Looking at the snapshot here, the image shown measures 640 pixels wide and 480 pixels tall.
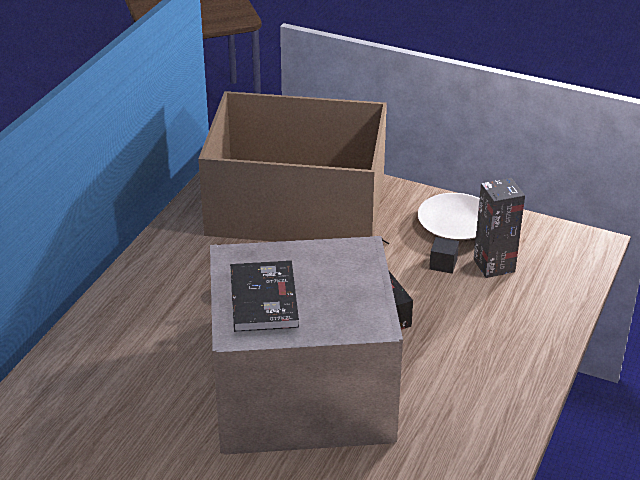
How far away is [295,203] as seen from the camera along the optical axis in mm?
2762

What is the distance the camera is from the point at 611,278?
273.0 centimetres

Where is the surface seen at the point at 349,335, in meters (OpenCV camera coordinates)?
(0.054, 0.173, 2.181)

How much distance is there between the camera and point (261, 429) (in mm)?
2277

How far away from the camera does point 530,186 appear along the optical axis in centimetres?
329.3

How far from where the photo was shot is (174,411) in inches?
94.52

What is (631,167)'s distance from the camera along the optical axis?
312.7 cm

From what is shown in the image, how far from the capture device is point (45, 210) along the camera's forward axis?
2.60 m

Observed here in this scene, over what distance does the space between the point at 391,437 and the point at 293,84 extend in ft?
4.60

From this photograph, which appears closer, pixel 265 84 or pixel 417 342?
pixel 417 342

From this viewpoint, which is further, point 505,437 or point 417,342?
point 417,342

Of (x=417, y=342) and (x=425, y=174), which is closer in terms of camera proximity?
(x=417, y=342)

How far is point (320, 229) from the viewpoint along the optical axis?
2798 millimetres

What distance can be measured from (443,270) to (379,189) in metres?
0.29

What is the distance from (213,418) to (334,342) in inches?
14.36

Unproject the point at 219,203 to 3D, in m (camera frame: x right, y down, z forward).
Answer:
(-0.233, -0.085, 2.791)

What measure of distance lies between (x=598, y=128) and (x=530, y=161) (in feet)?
0.73
